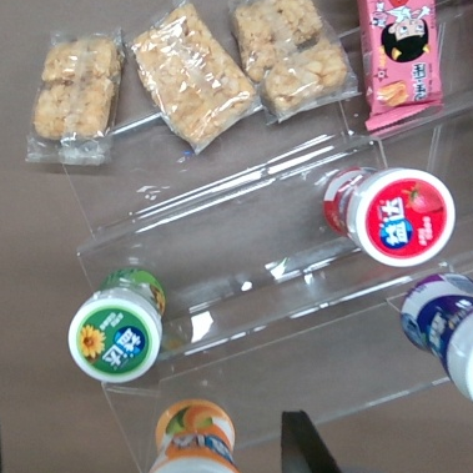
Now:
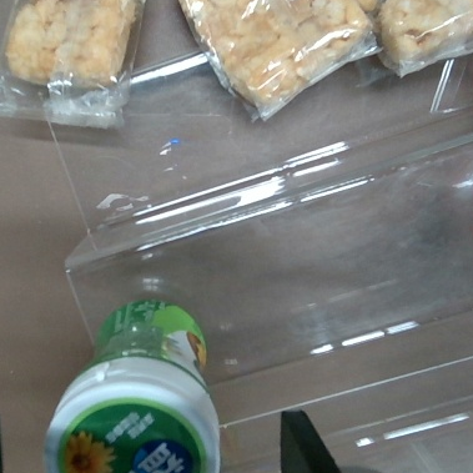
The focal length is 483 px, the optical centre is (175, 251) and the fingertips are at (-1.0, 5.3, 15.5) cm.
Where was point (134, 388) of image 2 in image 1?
[113, 301]
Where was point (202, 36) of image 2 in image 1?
[156, 103]
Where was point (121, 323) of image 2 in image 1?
[111, 280]
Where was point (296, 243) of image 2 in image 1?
[216, 229]
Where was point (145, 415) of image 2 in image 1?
[118, 314]
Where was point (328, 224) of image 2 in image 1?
[234, 215]
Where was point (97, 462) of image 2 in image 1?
[96, 341]
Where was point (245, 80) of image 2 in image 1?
[182, 130]
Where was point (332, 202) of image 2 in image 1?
[236, 202]
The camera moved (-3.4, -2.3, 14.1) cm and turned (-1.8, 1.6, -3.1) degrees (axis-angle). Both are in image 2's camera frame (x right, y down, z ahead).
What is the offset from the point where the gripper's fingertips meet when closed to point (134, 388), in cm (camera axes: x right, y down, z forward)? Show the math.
In image 1: (113, 301)
Lens distortion: small
Corrected for the turn = (113, 301) rotated by (1.8, -1.6, 3.1) degrees = (97, 282)
Shift in y = 282 − 388 = -106 px
Pixels from centre = 282 − 251 = 31 px
Depth = (focal length × move down − pixels from centre × move ahead) ÷ shift = (483 × (-2.3) − 31 × 14.1) ÷ (-106) = (-1110.9 − 437.1) ÷ (-106) = -1548 ÷ (-106) = 14.6 cm
Right of the camera = (x − centre x) × depth ÷ focal length = (134 − 175) × 14.6 ÷ 483 = -1.2 cm
Down from the camera = (y − centre y) × depth ÷ focal length = (388 − 251) × 14.6 ÷ 483 = 4.1 cm
Offset = (right, down, depth) − fingertips = (-1.2, 4.1, 14.6) − (-1.0, 5.3, 15.5) = (-0.2, -1.2, -0.9) cm
Would closing now pinch that exact spot? maybe
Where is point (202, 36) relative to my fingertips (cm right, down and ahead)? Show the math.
In image 1: (156, 103)
Lens distortion: small
Corrected for the turn = (156, 103) rotated by (1.8, -1.6, 3.1) degrees = (151, 85)
Shift in x = 151 − 202 = -51 px
Pixels from centre = 151 − 175 = -24 px
Depth = (focal length × move right − pixels from centre × move ahead) ÷ shift = (483 × (-3.4) − (-24) × 14.1) ÷ (-51) = (-1642.2 − (-338.4)) ÷ (-51) = -1303.8 ÷ (-51) = 25.6 cm
Right of the camera = (x − centre x) × depth ÷ focal length = (202 − 175) × 25.6 ÷ 483 = 1.4 cm
Down from the camera = (y − centre y) × depth ÷ focal length = (36 − 251) × 25.6 ÷ 483 = -11.4 cm
Offset = (right, down, depth) − fingertips = (1.4, -11.4, 25.6) − (-1.0, 5.3, 15.5) = (2.4, -16.7, 10.1) cm
Would closing now pinch that exact spot? no
